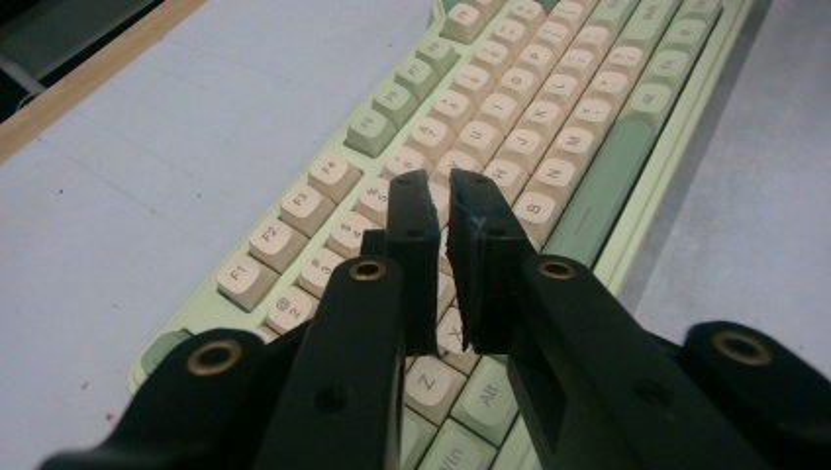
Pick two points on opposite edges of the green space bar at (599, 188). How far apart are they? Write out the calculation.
Real span ≈ 1.7 cm
Edge pixels: (582, 180), (624, 202)
Span in pixels = √((624 - 582)² + (202 - 180)²) = 47 px
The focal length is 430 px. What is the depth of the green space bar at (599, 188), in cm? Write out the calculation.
Distance from the camera = focal length × real span / span in pixels = 430 × 1.7 / 47 = 15.6 cm
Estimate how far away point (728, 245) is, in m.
0.171
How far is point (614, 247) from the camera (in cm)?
15.7
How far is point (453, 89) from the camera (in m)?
0.203
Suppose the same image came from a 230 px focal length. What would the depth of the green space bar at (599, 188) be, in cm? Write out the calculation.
Distance from the camera = focal length × real span / span in pixels = 230 × 1.7 / 47 = 8.3 cm
